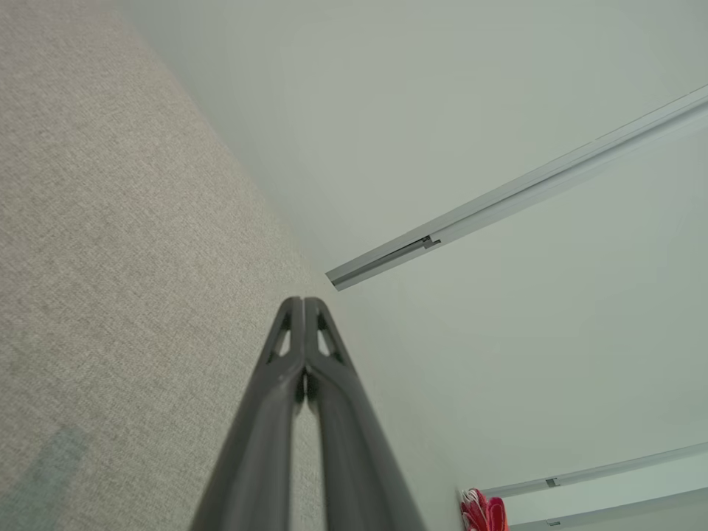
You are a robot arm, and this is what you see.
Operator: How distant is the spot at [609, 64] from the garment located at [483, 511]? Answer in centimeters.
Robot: 68.4cm
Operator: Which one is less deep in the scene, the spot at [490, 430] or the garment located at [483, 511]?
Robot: the garment located at [483, 511]
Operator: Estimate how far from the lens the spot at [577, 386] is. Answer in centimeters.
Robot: 98.2cm
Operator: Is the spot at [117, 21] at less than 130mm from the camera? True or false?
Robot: false
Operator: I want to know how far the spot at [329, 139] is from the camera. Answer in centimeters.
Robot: 63.2cm
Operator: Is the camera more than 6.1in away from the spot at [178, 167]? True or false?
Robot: true
